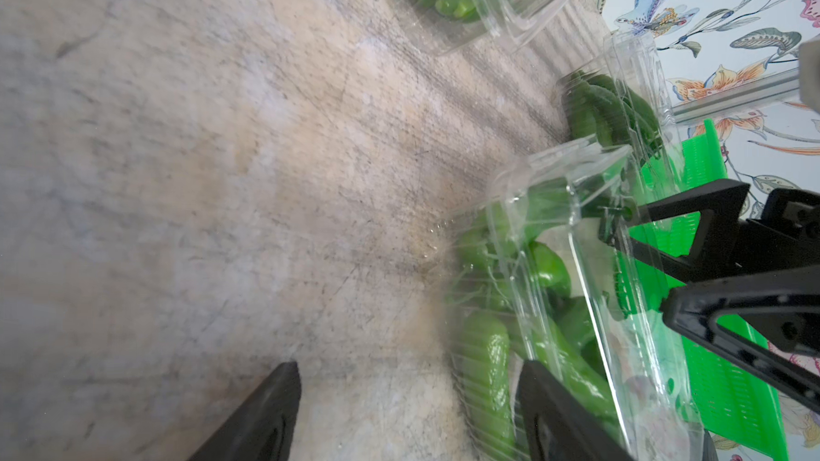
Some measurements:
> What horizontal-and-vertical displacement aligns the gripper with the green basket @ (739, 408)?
right by 0.305 metres / down by 0.200 metres
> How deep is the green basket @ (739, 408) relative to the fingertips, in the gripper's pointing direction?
0.114 metres
